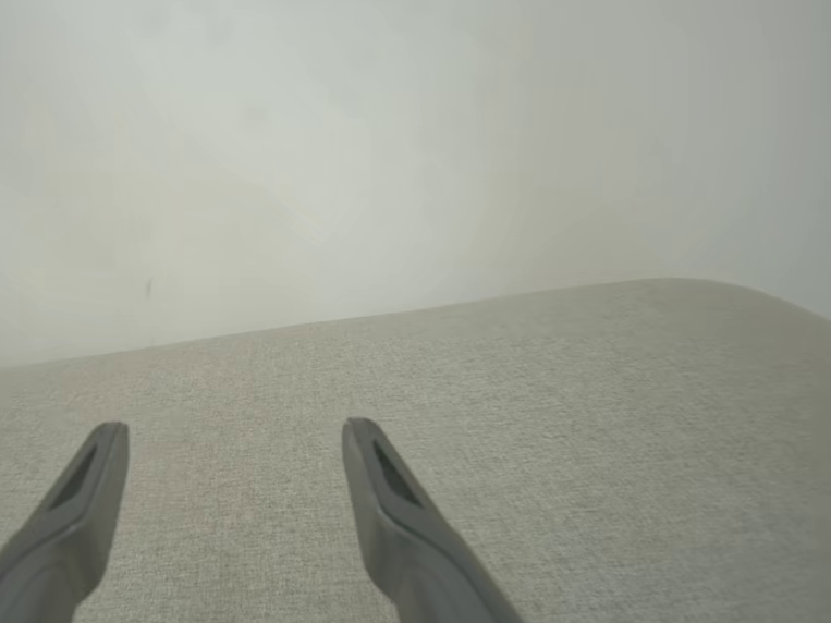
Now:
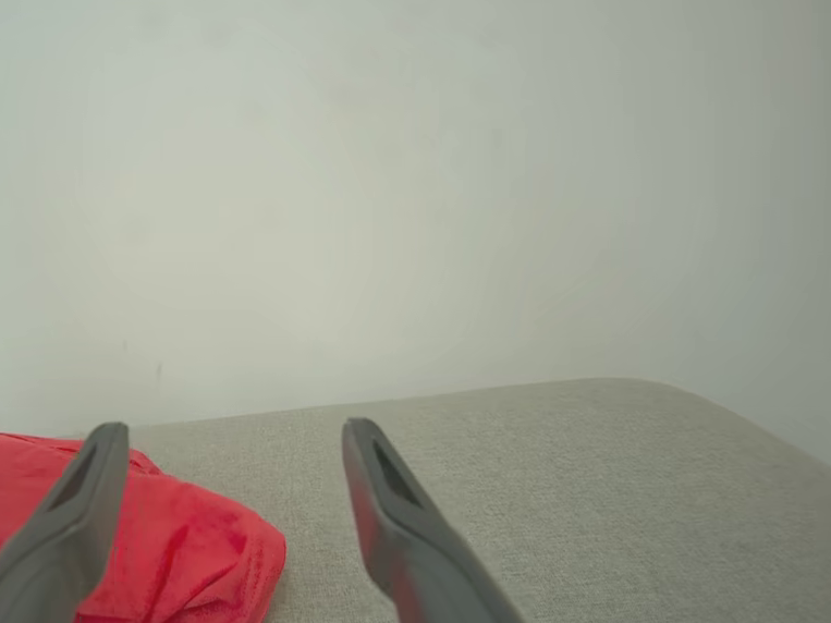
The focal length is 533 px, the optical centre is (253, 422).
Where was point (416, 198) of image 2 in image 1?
[442, 64]
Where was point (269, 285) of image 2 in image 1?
[268, 180]
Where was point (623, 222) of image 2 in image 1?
[686, 92]
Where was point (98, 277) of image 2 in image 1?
[69, 176]
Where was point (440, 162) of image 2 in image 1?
[472, 17]
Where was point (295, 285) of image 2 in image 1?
[299, 179]
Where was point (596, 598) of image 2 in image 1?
[695, 539]
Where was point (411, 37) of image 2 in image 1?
out of view
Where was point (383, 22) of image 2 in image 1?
out of view
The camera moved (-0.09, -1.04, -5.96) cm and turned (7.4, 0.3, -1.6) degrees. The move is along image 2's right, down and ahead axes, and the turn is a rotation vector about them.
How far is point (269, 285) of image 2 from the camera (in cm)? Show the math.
Match in image 1: (268, 180)
Lens distortion: small
Corrected for the turn = (268, 180) rotated by (-7.4, -0.3, 1.6) degrees = (270, 259)
Parallax in y = 259 − 285 = -26 px
Pixels from centre = 259 − 422 = -163 px
Depth = (focal length × move down − pixels from centre × move ahead) / parallax = (533 × (-1.04) − (-163) × (-5.96)) / (-26) = (-554.32 − 971.48) / (-26) = -1525.8 / (-26) = 58.7 cm
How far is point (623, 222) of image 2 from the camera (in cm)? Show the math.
Match in image 1: (686, 92)
Lens distortion: too large to triangulate
Depth by eye ≈ 53.5 cm
